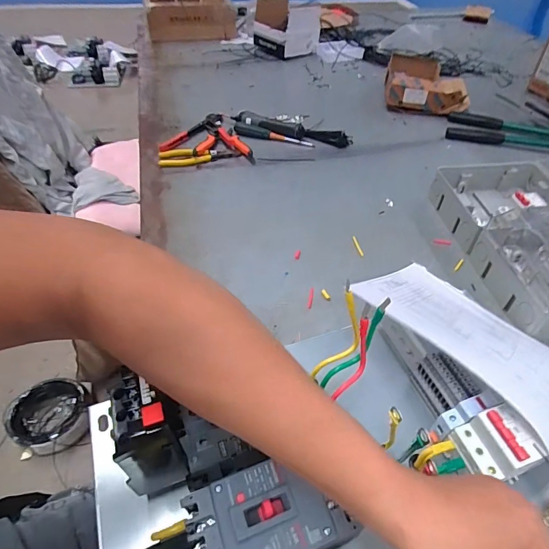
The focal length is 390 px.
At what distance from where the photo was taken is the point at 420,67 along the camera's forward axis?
3.547 ft

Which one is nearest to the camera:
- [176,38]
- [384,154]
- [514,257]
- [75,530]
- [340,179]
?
[75,530]

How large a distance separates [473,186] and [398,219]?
0.17 metres

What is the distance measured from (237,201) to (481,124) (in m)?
0.64

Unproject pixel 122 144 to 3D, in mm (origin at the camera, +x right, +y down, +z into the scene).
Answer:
(-407, -349, 1127)

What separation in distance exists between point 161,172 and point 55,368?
755mm

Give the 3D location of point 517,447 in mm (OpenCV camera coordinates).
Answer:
(214, 151, 311)

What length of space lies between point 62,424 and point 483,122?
1276 millimetres

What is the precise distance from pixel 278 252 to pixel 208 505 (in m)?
0.39

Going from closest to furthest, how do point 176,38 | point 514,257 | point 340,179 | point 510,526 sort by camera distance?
1. point 510,526
2. point 514,257
3. point 340,179
4. point 176,38

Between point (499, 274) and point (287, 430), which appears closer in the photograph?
point (287, 430)

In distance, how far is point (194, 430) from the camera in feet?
1.00

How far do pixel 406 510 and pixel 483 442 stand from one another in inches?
6.81

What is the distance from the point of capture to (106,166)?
1.12 metres

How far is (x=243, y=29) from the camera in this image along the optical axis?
137.1cm

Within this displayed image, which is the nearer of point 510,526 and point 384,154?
point 510,526

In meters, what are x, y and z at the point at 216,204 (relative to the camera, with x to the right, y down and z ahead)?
(-0.098, -0.120, 0.713)

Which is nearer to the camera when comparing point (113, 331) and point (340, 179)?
point (113, 331)

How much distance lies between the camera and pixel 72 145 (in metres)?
1.03

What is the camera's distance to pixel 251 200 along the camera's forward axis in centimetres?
71.2

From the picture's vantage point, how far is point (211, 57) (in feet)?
3.97

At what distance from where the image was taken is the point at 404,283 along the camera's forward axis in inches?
19.71

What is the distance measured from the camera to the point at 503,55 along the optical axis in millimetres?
1338
